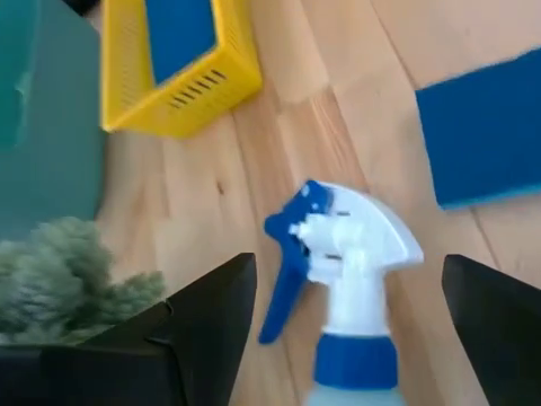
Which way should the camera turn, left or right, for the yellow bin at x=167, y=111 to leave the frame before whatever is at the centre of the current view does?
Options: right | left
right
To set a sponge in the opposite half of the image from the part of the yellow bin at x=167, y=111, should the robot put it in the left or right half?
Options: left | right
right
